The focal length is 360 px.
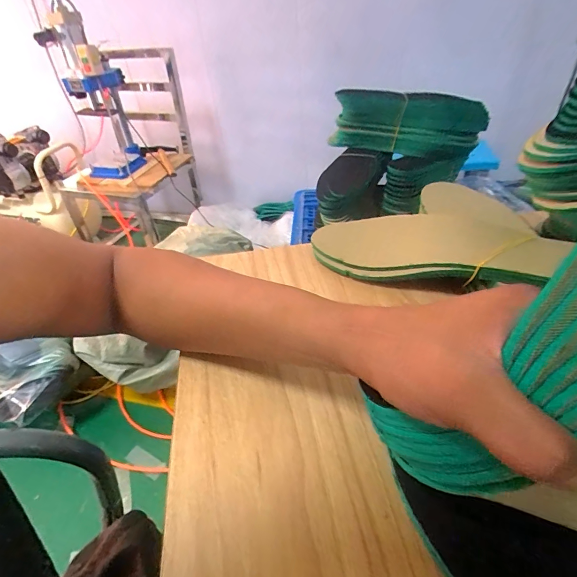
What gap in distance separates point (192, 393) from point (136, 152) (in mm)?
1374

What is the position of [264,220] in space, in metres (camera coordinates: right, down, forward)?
(-0.111, -0.312, 1.661)

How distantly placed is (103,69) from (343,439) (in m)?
1.384

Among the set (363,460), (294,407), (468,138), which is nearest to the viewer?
(363,460)

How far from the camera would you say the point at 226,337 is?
0.242m

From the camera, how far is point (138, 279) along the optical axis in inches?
11.12

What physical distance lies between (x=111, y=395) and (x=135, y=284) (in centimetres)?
98.2

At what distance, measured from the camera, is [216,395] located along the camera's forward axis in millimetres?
267

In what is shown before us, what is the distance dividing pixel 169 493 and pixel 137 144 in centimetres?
144.5

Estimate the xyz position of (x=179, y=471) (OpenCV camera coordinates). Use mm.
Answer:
(-69, 115, 228)

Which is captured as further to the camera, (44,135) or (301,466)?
(44,135)

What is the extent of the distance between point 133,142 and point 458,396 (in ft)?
5.063

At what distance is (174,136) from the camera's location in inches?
57.76

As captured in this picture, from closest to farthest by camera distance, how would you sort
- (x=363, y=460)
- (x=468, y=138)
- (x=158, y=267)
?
1. (x=363, y=460)
2. (x=158, y=267)
3. (x=468, y=138)

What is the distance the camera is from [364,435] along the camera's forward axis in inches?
9.32

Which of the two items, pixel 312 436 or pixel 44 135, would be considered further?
pixel 44 135

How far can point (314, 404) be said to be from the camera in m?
0.258

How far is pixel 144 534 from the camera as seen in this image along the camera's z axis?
373mm

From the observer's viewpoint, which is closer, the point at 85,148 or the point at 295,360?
the point at 295,360

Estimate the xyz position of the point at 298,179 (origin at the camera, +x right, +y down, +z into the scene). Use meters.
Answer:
(0.042, -0.472, 1.568)

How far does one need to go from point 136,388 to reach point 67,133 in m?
1.278

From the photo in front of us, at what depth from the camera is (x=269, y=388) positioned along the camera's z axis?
270mm

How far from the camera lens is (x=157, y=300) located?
0.270 metres
